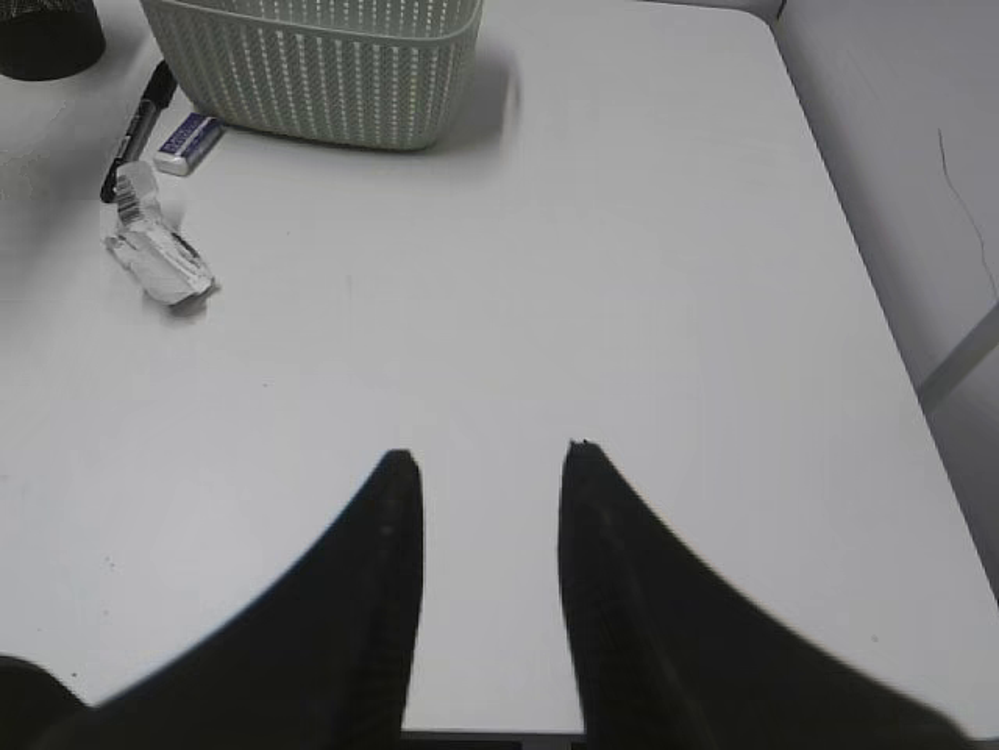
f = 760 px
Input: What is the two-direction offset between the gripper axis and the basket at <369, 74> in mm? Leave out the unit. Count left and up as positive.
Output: [+68, +31]
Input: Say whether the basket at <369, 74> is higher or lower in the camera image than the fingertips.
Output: Higher.
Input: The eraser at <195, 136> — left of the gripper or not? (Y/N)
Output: Y.
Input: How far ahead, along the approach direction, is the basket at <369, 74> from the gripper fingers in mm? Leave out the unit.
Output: 385
